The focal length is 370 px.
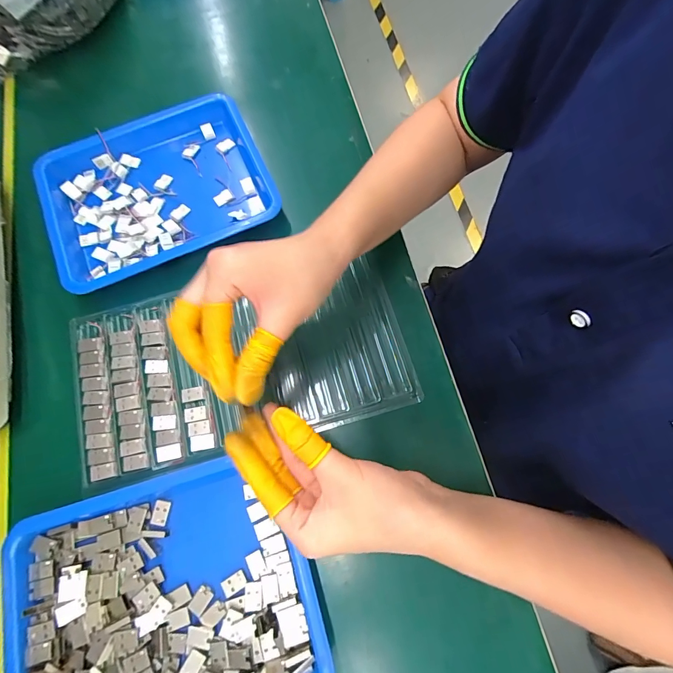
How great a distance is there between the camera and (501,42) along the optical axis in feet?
0.838

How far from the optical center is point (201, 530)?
0.963 ft

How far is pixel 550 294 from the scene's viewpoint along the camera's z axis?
21.4cm

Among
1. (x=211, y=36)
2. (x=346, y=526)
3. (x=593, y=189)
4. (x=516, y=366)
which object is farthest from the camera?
(x=211, y=36)

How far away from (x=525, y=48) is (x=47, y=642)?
510mm

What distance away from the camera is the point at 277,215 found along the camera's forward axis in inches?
14.14

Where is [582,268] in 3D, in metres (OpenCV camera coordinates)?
(0.127, -0.035, 0.190)

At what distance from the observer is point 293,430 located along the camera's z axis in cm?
22.6

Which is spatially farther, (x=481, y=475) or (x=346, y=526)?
(x=481, y=475)

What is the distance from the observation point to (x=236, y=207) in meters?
0.383

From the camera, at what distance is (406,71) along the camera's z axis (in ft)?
4.883

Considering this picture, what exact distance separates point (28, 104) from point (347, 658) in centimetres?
68.9

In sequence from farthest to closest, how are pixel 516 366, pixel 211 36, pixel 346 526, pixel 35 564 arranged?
pixel 211 36 > pixel 35 564 > pixel 516 366 > pixel 346 526

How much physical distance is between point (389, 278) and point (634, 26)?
0.223m

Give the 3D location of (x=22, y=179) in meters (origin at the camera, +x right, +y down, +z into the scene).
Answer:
(-0.377, -0.188, 0.444)

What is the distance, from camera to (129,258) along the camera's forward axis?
14.34 inches

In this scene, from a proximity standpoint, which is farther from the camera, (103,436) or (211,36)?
(211,36)

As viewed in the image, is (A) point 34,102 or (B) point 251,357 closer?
(B) point 251,357

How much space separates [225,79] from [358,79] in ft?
3.919

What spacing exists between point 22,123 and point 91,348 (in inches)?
13.88

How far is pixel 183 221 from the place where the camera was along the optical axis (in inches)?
14.93

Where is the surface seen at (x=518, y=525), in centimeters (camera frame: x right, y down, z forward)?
(11.9, 12.4, 24.2)

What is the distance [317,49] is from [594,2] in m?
0.336
